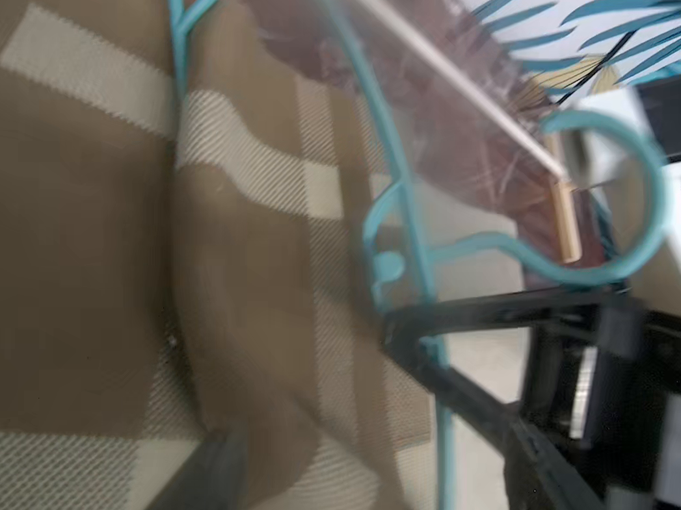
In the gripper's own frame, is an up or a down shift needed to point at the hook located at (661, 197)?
Up.
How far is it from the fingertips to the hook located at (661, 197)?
12.0 cm.
